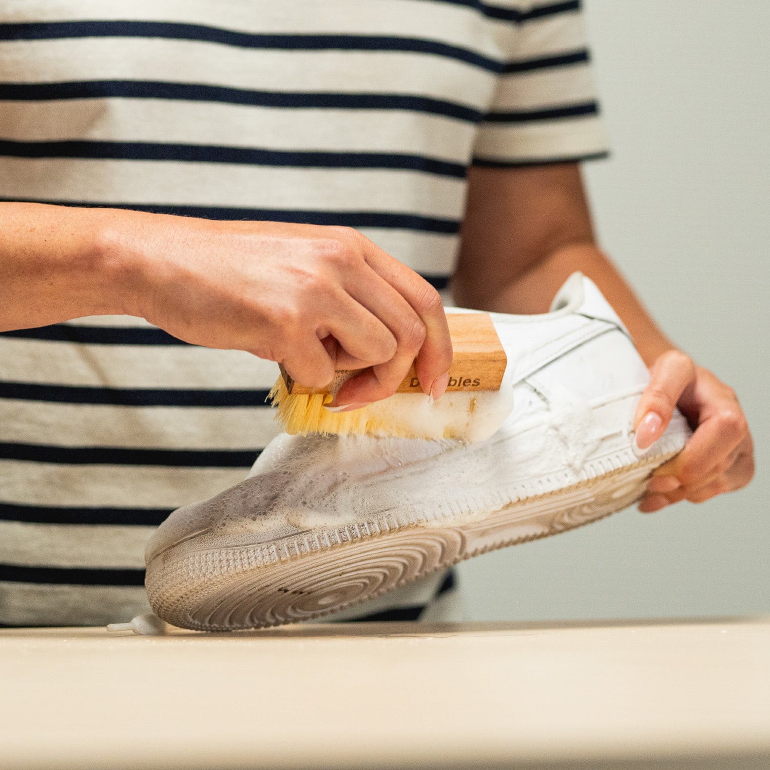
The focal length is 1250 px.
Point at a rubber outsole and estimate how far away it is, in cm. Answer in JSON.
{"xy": [369, 555], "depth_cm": 63.2}
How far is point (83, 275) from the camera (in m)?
0.556
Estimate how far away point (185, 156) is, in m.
0.792
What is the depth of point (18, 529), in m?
0.795
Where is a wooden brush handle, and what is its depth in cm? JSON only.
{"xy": [466, 359], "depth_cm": 61.5}
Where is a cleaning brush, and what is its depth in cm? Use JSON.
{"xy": [409, 403], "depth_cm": 62.5}
